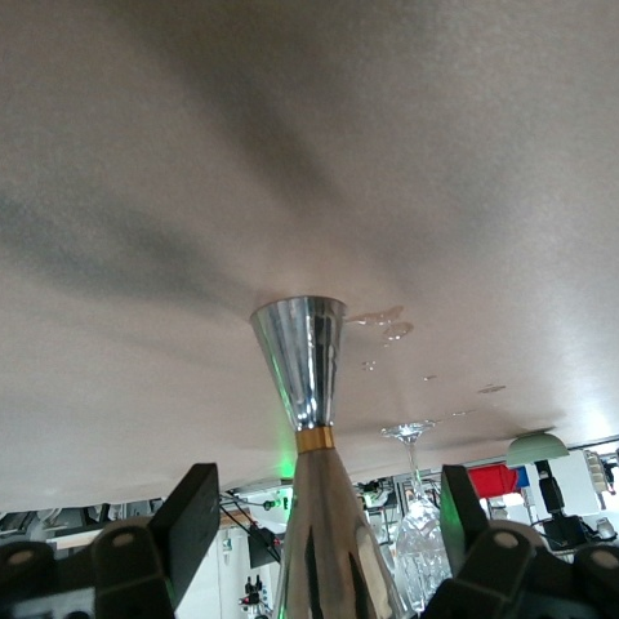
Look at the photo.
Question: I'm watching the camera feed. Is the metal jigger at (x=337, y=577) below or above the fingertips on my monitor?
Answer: below

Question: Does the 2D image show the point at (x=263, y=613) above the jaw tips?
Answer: no

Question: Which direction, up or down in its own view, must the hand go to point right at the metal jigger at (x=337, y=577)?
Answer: down

